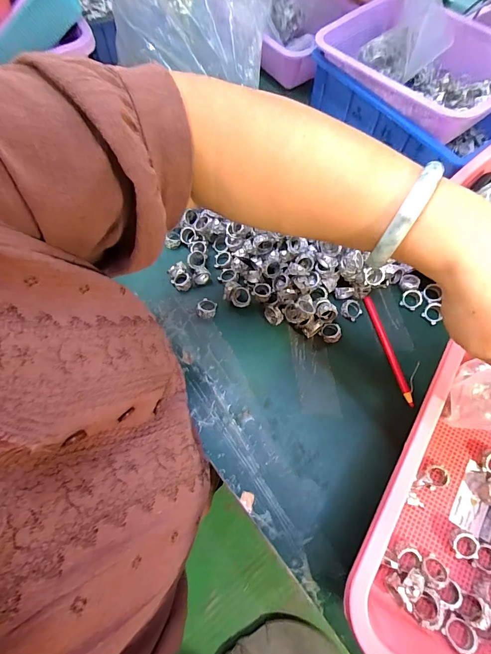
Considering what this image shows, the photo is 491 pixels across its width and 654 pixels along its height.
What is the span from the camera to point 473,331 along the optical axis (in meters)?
0.195

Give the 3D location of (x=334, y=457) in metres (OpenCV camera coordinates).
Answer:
(0.097, 0.142, 0.359)

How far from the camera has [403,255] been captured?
197 mm

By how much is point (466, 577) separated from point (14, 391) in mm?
407

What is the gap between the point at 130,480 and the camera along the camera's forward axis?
0.677 ft

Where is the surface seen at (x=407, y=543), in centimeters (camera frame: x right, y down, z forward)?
(15.5, 20.9, 31.7)

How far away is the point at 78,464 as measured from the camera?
0.194 meters

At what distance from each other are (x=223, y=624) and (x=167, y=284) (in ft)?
3.065

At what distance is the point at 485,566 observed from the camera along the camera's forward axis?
311 millimetres

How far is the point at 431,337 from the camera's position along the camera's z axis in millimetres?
414

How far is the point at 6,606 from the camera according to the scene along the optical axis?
13.7 centimetres

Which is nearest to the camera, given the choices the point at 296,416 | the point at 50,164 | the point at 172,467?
the point at 50,164

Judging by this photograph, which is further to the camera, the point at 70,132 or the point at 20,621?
the point at 70,132

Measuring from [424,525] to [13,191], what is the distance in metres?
0.428

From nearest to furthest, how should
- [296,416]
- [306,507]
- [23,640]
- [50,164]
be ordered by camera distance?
[23,640] < [50,164] < [306,507] < [296,416]

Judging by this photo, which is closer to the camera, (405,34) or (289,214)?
(289,214)

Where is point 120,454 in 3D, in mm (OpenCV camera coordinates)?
(-82, 84, 218)

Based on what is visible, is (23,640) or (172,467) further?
(172,467)

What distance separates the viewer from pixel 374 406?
14.95 inches

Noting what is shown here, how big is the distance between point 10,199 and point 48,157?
0.029 meters

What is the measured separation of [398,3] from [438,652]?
799 millimetres

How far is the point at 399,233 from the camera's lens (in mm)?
185
